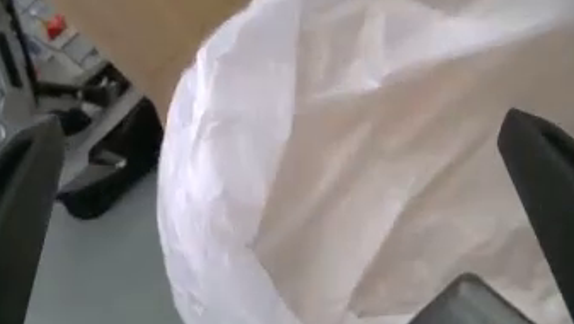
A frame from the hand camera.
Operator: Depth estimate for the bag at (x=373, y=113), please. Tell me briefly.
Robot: In camera coordinates, the bag at (x=373, y=113) has a depth of 26.7cm.
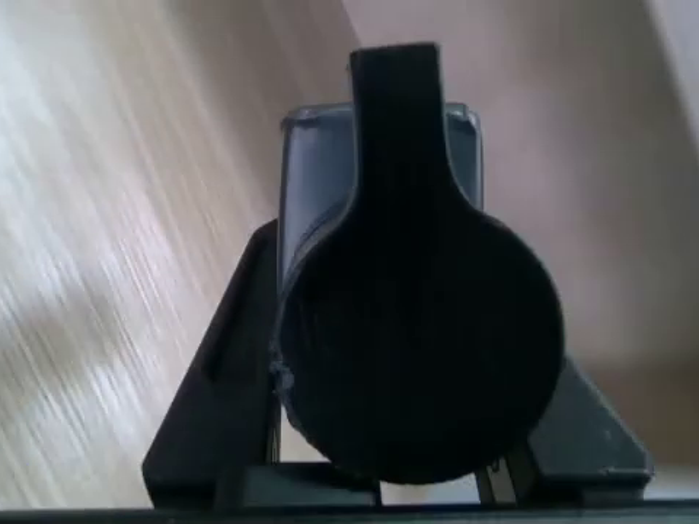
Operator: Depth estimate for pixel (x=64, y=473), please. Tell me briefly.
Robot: In camera coordinates, pixel (x=64, y=473) has a depth of 22.0cm.
